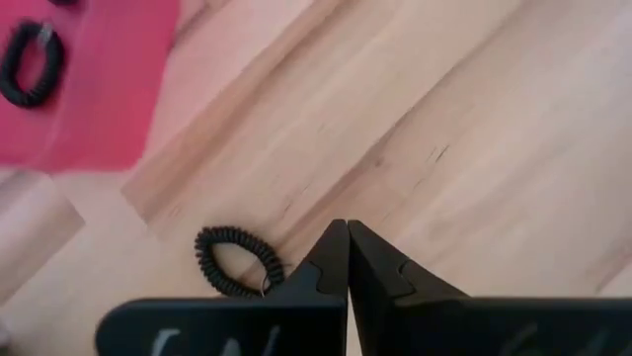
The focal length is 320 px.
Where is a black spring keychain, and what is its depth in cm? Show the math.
Location: (32, 31)
Edge pixels: (20, 106), (43, 24)
Size in pixels = sqrt((43 - 20)**2 + (106 - 24)**2) = 85 px
Physical size ~ 5.9 cm
Depth = focal length * physical size / size in pixels = 320 * 5.9 / 85 = 22.2 cm
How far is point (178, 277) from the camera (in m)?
0.19
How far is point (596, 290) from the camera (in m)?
0.17
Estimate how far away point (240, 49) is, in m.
0.21
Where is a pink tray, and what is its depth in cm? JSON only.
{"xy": [84, 133], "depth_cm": 15.7}
